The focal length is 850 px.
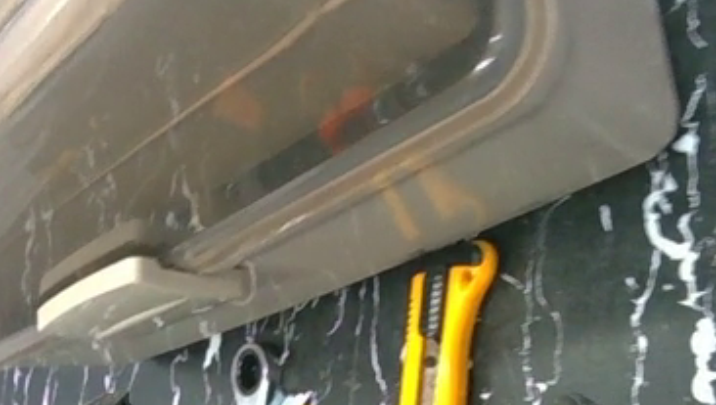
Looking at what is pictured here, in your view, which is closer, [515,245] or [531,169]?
[531,169]

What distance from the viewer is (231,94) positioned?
0.25 metres

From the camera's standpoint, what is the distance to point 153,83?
0.783 ft

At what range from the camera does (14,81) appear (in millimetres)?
229

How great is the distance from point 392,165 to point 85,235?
131 millimetres

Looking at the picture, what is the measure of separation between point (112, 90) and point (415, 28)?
0.279 ft

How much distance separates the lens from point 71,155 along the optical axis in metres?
0.27

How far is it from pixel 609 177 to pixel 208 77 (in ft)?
0.55

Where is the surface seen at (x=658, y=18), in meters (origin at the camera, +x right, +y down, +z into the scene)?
(0.106, -0.064, 0.311)

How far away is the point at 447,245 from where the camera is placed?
376 millimetres

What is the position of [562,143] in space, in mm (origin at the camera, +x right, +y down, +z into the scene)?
(64, -18, 270)

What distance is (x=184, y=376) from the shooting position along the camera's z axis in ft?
1.71

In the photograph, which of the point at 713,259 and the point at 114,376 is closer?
the point at 713,259

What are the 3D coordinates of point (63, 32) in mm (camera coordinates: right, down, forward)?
(-73, -41, 214)

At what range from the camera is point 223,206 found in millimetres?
309

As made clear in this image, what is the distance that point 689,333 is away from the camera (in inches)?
11.49

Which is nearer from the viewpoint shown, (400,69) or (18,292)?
(400,69)

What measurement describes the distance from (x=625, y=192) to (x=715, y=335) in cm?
6.5

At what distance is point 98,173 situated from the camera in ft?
0.92

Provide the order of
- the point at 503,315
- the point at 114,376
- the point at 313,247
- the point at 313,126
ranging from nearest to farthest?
the point at 313,126 → the point at 313,247 → the point at 503,315 → the point at 114,376

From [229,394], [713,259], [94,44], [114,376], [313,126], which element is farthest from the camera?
[114,376]

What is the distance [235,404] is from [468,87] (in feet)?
0.93

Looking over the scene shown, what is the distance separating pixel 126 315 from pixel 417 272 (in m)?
0.13
